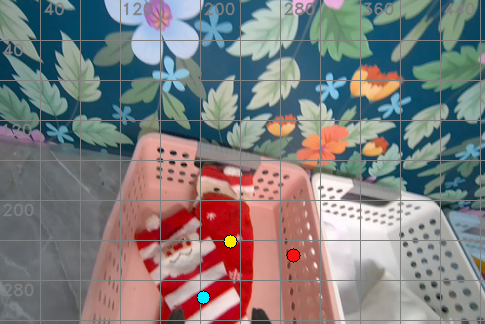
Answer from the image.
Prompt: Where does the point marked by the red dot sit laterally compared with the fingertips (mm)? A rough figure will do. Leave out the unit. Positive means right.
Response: 89

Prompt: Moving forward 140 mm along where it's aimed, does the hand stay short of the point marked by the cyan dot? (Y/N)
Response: N

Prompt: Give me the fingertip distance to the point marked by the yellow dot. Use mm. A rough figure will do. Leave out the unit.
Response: 190

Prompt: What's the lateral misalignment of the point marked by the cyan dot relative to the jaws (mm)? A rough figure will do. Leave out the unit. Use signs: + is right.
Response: -19

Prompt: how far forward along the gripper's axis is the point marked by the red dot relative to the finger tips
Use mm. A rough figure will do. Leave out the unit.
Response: 157

